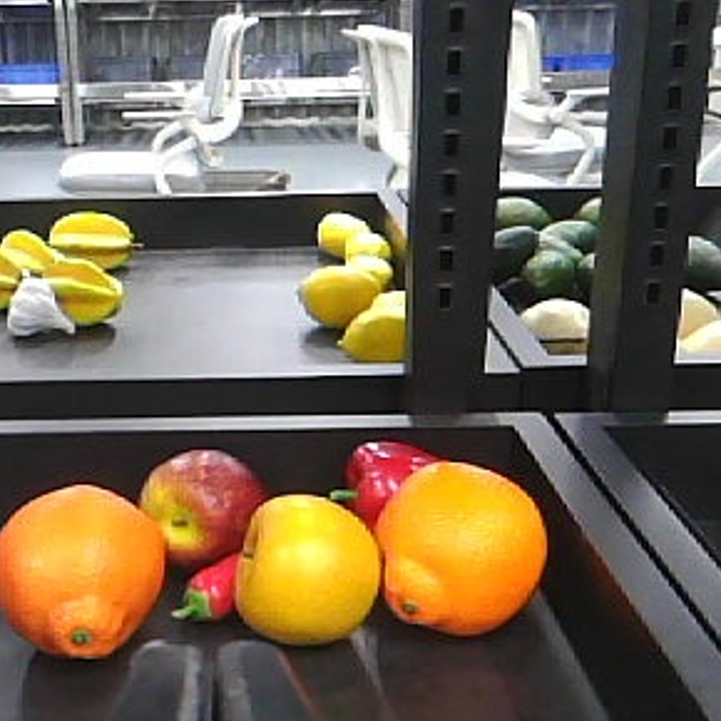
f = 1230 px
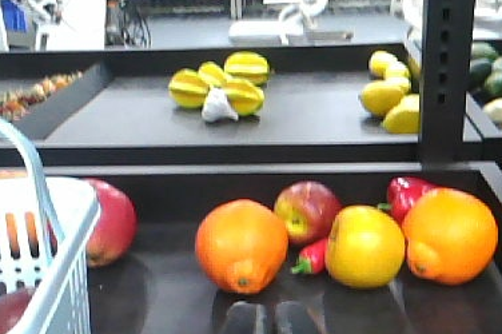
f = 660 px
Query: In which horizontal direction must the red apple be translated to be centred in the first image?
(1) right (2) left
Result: (1) right
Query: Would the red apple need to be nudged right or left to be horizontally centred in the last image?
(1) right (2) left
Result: (1) right
